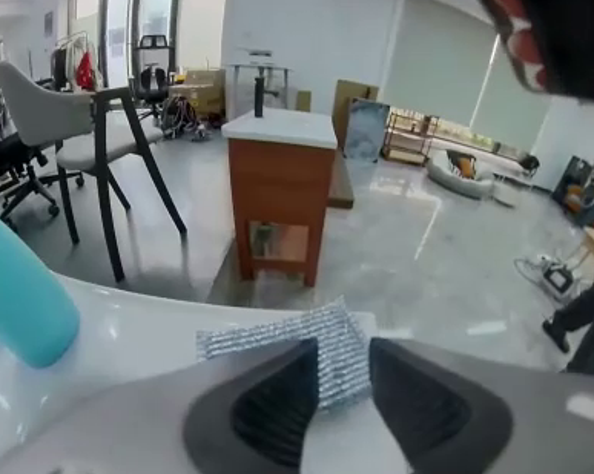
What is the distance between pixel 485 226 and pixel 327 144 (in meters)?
2.252

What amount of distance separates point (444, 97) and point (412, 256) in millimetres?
3222

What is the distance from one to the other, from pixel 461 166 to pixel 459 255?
203.3 cm

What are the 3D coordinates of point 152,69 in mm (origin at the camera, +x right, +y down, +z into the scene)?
(-1951, -2088, 2434)

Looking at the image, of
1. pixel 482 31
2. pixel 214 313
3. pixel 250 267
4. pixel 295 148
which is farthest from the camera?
pixel 482 31

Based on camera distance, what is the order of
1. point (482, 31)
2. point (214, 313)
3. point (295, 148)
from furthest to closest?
point (482, 31) → point (295, 148) → point (214, 313)

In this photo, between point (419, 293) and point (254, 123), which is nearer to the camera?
point (254, 123)

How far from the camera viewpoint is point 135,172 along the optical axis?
1584 mm

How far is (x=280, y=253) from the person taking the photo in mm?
1428

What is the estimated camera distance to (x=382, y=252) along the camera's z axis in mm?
1554

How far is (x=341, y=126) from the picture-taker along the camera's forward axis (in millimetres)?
3229

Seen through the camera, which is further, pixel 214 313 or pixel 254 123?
pixel 254 123

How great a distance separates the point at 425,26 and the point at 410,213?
9.977 ft

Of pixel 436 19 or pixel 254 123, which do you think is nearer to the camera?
pixel 254 123

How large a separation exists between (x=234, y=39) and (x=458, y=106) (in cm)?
373.1

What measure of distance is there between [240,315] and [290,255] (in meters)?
1.203

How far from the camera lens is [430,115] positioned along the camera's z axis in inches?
125.26

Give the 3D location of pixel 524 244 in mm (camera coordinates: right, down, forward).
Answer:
(2390, 111, 1752)

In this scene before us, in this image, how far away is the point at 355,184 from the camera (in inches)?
94.93

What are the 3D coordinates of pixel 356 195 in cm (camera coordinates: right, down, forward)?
(58.2, -41.0, 219.6)

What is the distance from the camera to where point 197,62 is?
314.3 centimetres

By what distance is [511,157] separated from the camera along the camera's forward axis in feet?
11.187

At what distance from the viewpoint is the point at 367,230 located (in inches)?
68.64
